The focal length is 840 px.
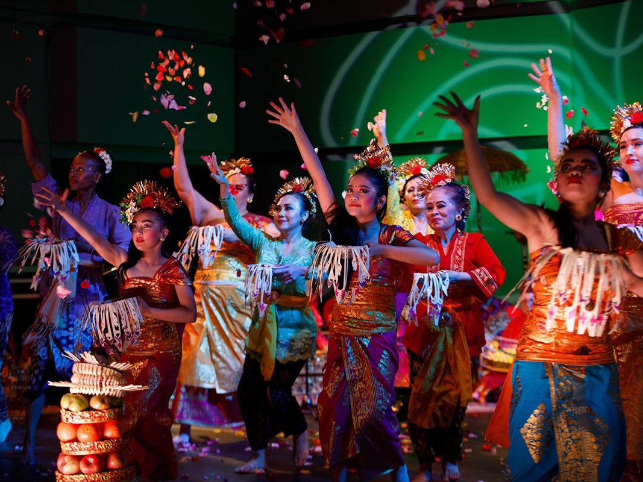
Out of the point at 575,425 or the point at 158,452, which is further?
the point at 158,452

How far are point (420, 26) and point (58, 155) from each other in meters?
3.35

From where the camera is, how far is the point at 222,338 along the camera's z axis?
5584 mm

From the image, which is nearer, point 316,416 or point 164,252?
point 164,252

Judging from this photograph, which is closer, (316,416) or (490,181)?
(490,181)

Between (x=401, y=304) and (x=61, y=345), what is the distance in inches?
79.1

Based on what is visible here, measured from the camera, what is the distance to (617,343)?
4.09 meters

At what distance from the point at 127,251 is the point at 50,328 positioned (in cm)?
64

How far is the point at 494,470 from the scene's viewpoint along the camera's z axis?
4492mm

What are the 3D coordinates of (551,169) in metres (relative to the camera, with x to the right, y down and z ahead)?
(1.91, -0.60, 6.92)

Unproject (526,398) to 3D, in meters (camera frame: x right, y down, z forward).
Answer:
(0.70, 0.54, 2.85)

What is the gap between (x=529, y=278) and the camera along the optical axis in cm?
291

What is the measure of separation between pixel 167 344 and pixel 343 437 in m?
0.96

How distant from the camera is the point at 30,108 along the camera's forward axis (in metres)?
7.12

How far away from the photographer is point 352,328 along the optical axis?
387 cm

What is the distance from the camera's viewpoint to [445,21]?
723 centimetres

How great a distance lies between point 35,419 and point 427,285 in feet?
7.90

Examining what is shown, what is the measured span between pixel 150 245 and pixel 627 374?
7.91ft

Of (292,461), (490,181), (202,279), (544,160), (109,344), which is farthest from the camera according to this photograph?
(544,160)

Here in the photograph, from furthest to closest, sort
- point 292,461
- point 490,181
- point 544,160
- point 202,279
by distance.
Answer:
1. point 544,160
2. point 202,279
3. point 292,461
4. point 490,181

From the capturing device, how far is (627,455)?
3.84 metres

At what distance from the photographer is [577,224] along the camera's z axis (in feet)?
9.41

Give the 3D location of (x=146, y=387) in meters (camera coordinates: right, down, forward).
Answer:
(-0.81, 0.68, 3.87)
